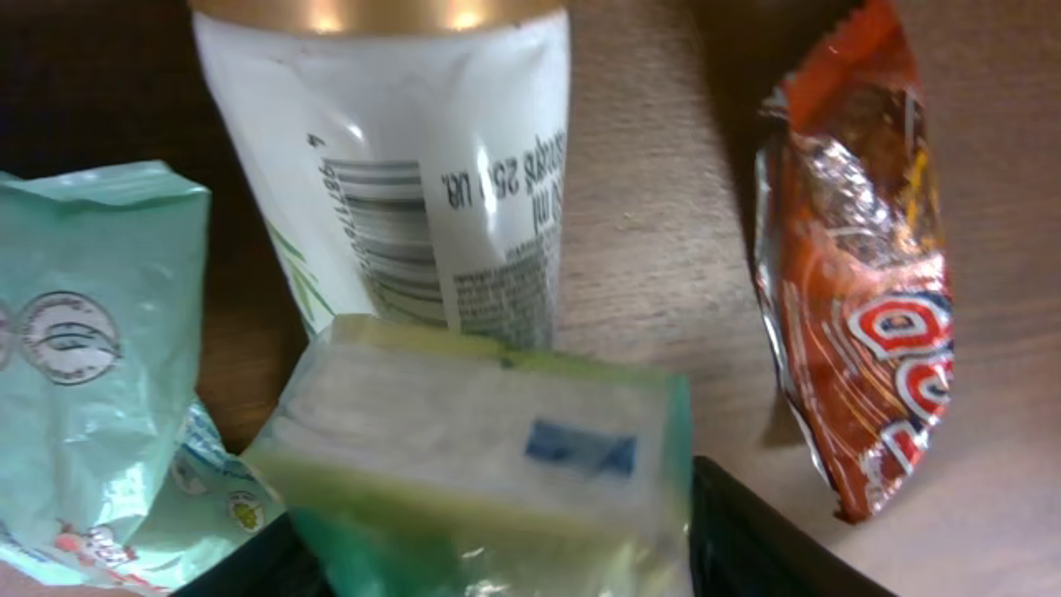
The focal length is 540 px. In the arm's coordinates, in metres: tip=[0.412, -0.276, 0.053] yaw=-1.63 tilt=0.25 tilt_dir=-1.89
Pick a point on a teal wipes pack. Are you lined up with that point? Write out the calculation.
Teal wipes pack: pixel (130, 503)
Where the gripper would land: (476, 314)
Offset right in the image: about -0.069 m
Offset up in the image: about -0.003 m
Image right, in the arm's axes = (cos(yaw), sin(yaw)) = (cos(-1.63), sin(-1.63)) = (-0.059, -0.998)
Image up, in the arm's axes = (-sin(yaw), cos(yaw)) = (0.998, -0.059)
Move = offset right * image right + offset up * image up = -0.069 * (-0.059, -0.998) + (-0.003) * (0.998, -0.059) = (0.001, 0.069) m
Target = tip + move = (0.412, -0.276) + (0.001, 0.069) = (0.413, -0.207) m
Distance to move = sqrt(0.001^2 + 0.069^2) = 0.069 m
Lined up (within 0.02 m)? 0.069 >= 0.02, so no
